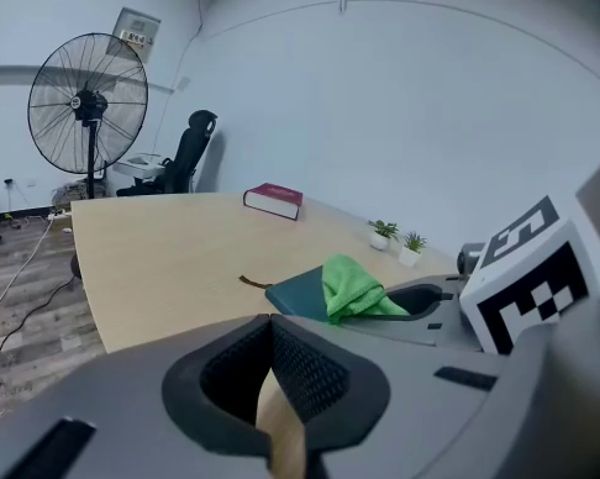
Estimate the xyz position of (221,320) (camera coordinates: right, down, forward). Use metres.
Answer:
(-0.078, 0.085, 0.175)

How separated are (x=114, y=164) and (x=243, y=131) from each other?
3.174 ft

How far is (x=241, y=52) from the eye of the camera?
1076mm

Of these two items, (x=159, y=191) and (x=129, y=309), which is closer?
(x=129, y=309)

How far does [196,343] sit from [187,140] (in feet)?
4.482

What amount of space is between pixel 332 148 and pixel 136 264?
1.061m

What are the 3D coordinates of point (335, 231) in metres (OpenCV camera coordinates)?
(0.109, -0.024, 0.579)

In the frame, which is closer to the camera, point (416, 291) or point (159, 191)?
point (416, 291)

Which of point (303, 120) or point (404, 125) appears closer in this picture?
point (404, 125)

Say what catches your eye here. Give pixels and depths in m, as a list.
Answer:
- red book [273, 200]: 0.536 m

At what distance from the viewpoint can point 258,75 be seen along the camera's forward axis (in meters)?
1.073

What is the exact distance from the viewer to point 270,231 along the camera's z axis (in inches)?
16.91

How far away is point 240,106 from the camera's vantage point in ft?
3.955

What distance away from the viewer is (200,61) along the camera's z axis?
50.38 inches

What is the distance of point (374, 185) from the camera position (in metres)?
0.946

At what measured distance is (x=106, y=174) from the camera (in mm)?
1279

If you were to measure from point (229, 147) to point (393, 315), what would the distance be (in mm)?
1577

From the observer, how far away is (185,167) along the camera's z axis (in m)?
1.191
